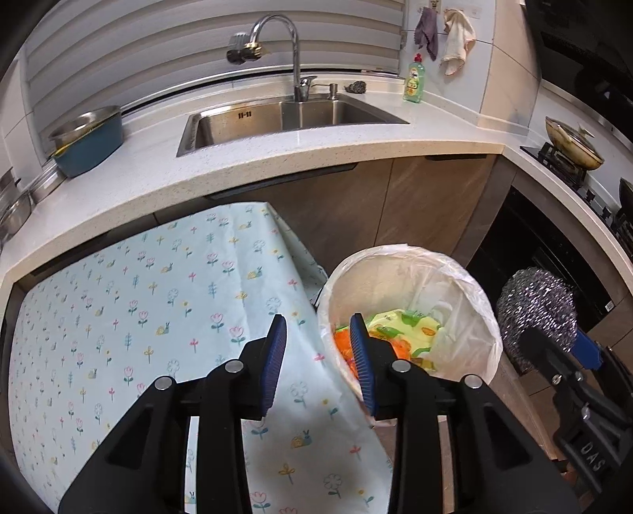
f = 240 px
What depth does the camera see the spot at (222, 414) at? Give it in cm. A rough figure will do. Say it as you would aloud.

five centimetres

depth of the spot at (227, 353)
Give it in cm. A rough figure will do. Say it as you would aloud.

twenty-two centimetres

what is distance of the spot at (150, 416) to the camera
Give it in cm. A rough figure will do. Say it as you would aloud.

five centimetres

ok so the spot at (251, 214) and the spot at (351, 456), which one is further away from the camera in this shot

the spot at (251, 214)

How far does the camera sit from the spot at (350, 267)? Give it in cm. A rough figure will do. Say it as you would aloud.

thirty-two centimetres

